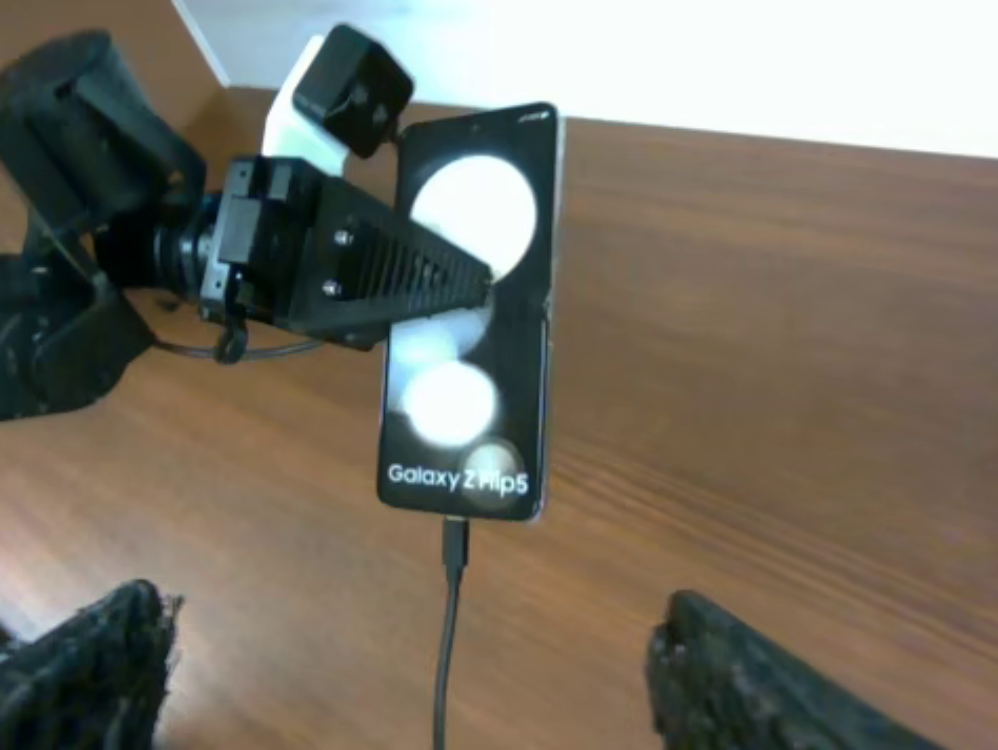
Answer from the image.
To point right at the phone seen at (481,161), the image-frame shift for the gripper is up.
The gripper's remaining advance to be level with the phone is 215 millimetres.
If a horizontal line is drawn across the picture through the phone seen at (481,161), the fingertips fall below it.
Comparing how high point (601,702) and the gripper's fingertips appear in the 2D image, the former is lower.
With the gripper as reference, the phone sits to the right.
